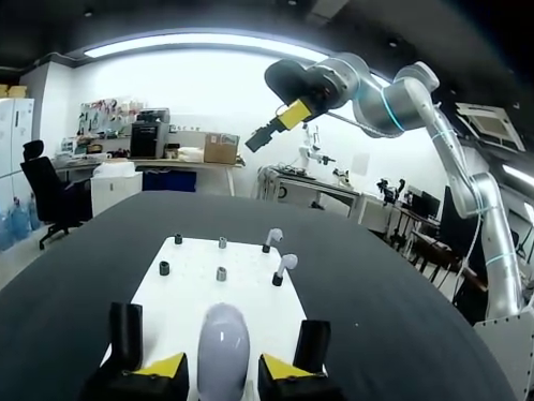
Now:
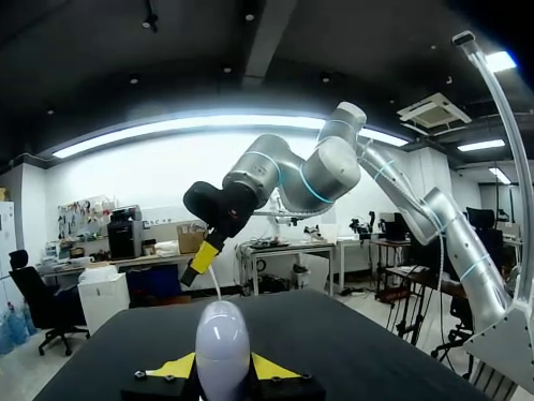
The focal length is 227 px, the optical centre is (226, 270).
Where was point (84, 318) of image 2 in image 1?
[91, 212]
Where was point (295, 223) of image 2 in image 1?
[326, 162]
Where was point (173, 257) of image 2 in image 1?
[195, 164]
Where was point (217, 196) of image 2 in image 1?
[305, 77]
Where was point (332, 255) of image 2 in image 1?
[355, 204]
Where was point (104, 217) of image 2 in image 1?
[130, 116]
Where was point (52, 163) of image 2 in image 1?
[81, 62]
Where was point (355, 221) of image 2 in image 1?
[384, 182]
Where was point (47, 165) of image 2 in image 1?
[76, 64]
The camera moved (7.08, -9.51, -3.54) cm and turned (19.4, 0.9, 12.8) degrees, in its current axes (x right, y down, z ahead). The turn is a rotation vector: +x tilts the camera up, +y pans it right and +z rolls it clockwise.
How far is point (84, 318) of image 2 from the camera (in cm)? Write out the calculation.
Match in image 1: (91, 212)
Lens distortion: too large to triangulate
Estimated depth ≈ 207.9 cm
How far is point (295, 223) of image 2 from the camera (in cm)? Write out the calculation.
Match in image 1: (326, 162)
Lens distortion: too large to triangulate
Estimated depth ≈ 261.7 cm
